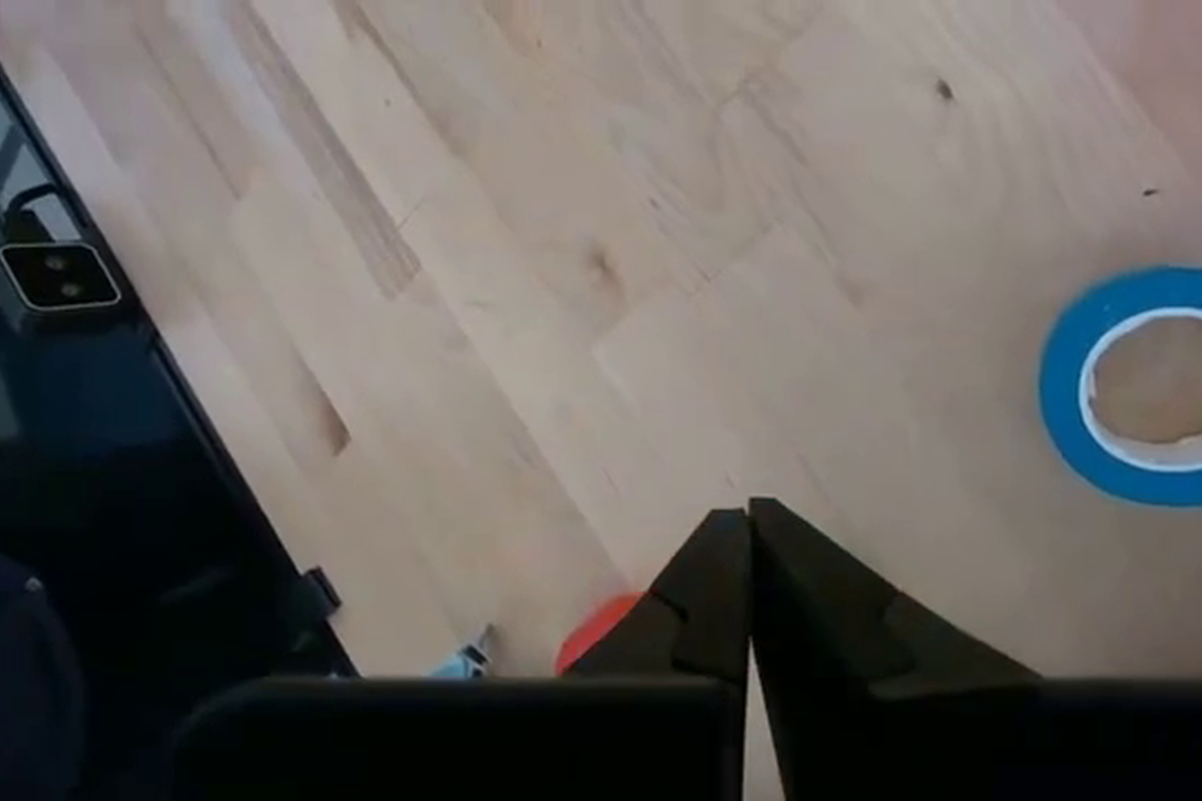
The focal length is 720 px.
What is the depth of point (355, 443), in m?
0.354
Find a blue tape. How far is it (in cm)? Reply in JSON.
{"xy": [1156, 288], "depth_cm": 18.0}
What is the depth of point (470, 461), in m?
0.322
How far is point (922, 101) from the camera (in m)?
0.215
